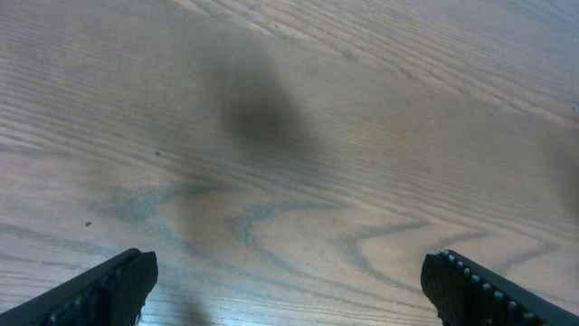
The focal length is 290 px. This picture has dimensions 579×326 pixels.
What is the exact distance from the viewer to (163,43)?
301 millimetres

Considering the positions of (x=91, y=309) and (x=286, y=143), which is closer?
(x=91, y=309)

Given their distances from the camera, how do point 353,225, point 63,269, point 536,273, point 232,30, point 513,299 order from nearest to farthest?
point 513,299, point 63,269, point 353,225, point 232,30, point 536,273

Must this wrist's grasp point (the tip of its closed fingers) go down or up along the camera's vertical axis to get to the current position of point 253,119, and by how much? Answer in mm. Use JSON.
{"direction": "up", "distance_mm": 79}

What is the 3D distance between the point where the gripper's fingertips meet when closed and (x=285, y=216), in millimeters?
194

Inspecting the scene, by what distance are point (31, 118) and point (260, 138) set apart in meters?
0.200

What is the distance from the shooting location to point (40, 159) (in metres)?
0.245

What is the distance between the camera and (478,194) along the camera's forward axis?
35.9 cm

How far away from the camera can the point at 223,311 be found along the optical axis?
0.831ft

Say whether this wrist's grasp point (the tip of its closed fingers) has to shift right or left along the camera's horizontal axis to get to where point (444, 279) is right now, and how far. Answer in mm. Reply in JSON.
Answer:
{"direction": "right", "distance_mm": 48}

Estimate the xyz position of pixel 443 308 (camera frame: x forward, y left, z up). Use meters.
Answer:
(0.091, -0.047, -0.045)

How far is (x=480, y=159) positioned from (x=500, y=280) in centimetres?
35.9

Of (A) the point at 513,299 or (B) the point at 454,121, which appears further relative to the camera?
(B) the point at 454,121

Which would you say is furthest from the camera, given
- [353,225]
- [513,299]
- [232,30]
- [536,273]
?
[536,273]

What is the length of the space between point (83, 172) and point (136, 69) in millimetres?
110

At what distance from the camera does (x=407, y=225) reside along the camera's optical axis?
32.1 cm

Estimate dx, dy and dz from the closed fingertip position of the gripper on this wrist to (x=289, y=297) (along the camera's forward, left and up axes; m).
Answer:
(0.175, 0.001, -0.090)

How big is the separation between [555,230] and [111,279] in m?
0.494

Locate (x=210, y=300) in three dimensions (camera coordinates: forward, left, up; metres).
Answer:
(0.253, 0.070, -0.118)

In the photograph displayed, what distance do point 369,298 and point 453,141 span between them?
22.1 centimetres

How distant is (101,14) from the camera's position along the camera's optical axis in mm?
293

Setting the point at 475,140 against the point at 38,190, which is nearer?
the point at 38,190

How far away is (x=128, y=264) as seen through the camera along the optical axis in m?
0.086

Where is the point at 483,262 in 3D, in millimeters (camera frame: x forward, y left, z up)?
(335, -221, -113)

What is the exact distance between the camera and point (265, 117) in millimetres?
310

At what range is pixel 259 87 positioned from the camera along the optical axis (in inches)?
12.47

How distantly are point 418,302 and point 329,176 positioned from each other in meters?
0.159
